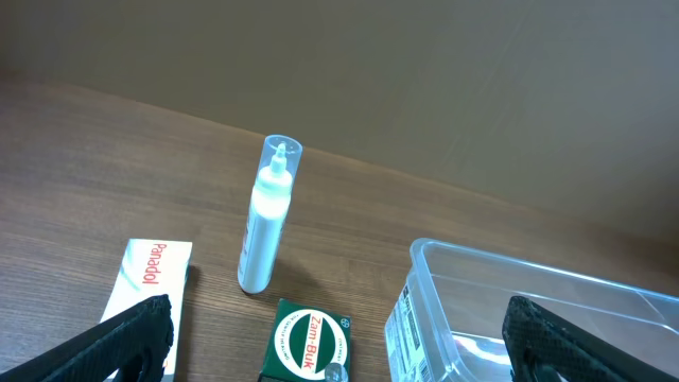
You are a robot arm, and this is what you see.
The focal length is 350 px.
what depth is the bottle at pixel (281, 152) at Approx. 25.5 cm
fingertips to the green Zam-Buk box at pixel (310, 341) under 30 cm? Return a boolean. True
What lateral correction lines the TCP up with the bottle? Left 4.3 cm
